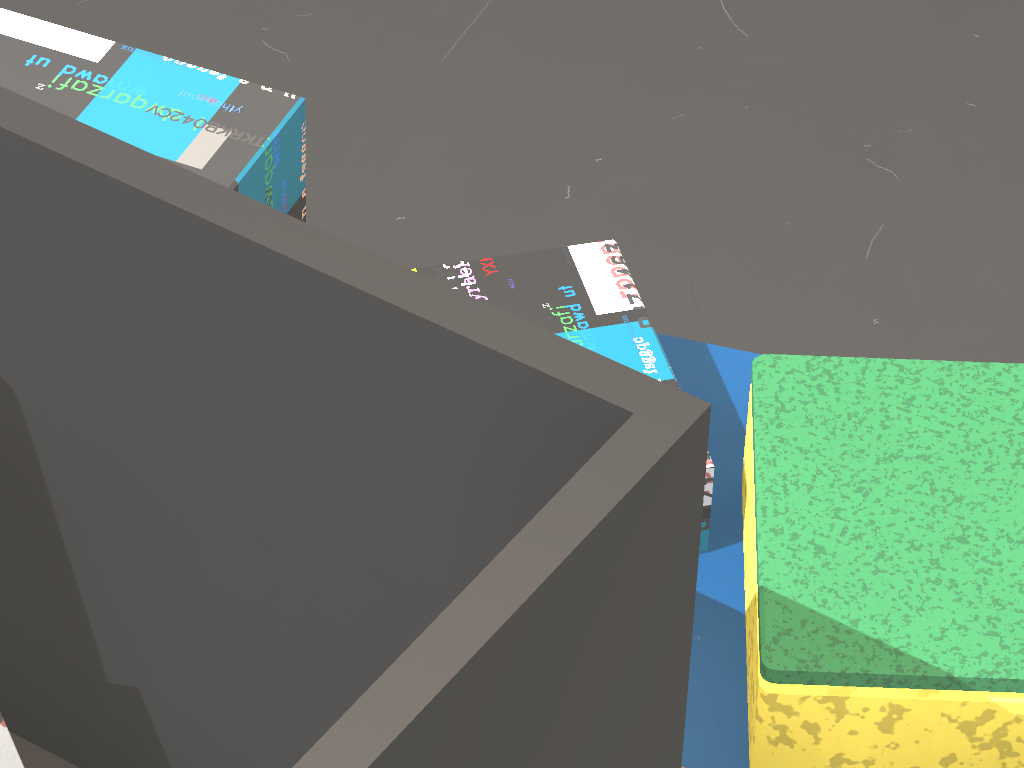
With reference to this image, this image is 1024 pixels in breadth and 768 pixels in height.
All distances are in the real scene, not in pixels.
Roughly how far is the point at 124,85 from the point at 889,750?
0.231m

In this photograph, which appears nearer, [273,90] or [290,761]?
[290,761]

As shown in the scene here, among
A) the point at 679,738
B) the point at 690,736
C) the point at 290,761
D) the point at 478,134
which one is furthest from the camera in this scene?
the point at 478,134

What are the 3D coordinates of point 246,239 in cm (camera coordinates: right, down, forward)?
(-4.8, -2.6, 75.2)

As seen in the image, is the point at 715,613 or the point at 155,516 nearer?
the point at 155,516

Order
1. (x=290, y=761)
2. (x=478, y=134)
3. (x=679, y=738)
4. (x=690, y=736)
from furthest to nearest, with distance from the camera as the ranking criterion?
(x=478, y=134), (x=690, y=736), (x=290, y=761), (x=679, y=738)

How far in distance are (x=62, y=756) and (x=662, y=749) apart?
16.7 centimetres

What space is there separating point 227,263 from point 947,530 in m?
0.204

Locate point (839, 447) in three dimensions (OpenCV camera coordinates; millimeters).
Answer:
(72, 14, 911)

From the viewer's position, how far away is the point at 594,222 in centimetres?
221.6

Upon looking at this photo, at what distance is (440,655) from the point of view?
2.211ft

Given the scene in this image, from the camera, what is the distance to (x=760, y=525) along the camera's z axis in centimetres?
89.2

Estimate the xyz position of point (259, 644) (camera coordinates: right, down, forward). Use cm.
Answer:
(-5.0, 5.1, 81.9)

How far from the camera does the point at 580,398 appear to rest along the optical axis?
2.379 ft

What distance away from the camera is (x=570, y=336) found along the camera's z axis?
95.2 cm

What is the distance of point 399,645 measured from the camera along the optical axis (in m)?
0.794

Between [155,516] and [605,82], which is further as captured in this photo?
[605,82]

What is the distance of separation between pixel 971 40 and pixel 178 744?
1.551m

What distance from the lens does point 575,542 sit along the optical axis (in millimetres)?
695

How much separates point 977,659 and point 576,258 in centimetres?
16.2

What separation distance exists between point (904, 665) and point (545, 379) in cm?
16.4

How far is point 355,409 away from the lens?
76.2cm

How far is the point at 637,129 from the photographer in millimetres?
2277
